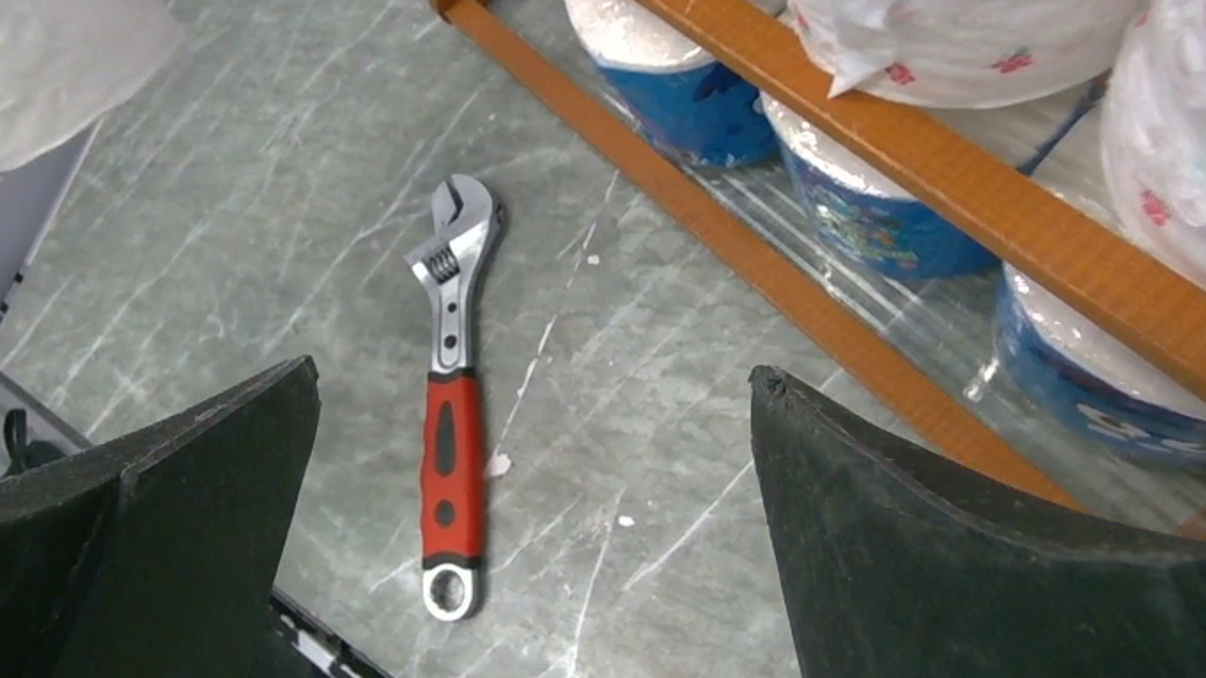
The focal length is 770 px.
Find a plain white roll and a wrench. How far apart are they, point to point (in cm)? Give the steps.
Plain white roll: at (9, 32), depth ~ 27.2 cm
Wrench: at (447, 262), depth ~ 46.5 cm
Offset across the image ~ 15.1 cm
Depth offset = 46.5 - 27.2 = 19.3 cm
Total distance = sqrt(offset across the image**2 + depth offset**2) = sqrt(15.1**2 + 19.3**2) = 24.5 cm
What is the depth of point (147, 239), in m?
0.613
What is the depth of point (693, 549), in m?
0.371
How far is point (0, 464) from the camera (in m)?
0.606
